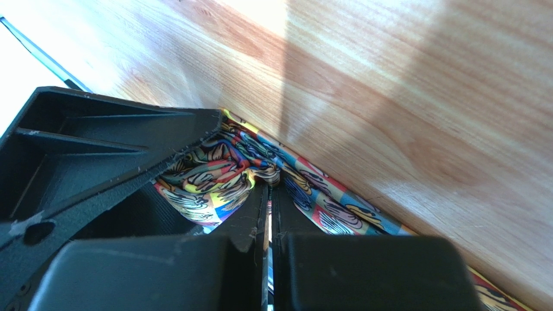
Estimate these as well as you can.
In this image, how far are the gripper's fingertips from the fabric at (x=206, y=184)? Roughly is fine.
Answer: 3 cm
